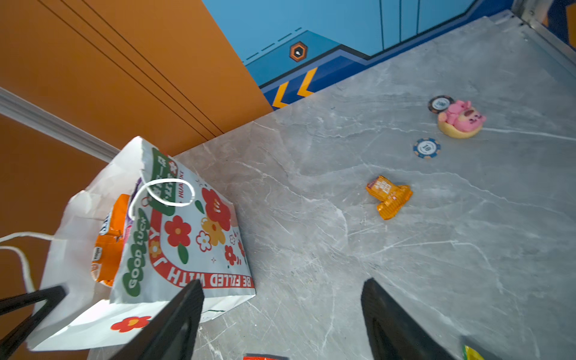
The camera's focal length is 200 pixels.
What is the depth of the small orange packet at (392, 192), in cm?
33.8
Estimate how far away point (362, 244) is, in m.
0.353
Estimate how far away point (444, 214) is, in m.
0.318
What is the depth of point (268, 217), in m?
0.464
